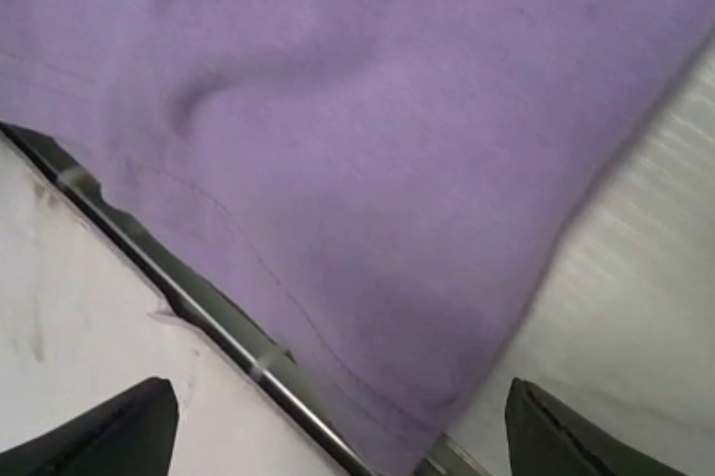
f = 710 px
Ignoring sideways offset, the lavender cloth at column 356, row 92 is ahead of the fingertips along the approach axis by 55 mm.
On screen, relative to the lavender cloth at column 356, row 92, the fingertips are lower.
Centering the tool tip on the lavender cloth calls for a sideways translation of 3 mm to the right.
